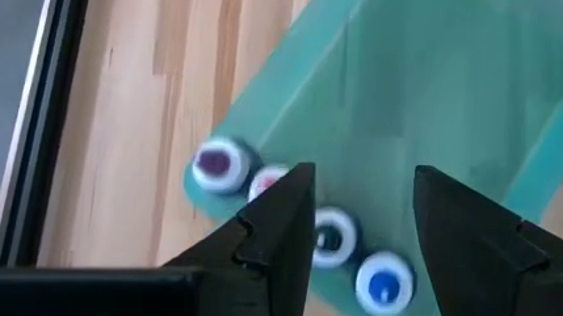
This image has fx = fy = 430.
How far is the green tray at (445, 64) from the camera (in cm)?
32.4
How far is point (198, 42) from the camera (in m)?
0.355
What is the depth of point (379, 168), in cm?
31.3
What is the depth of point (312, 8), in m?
0.351
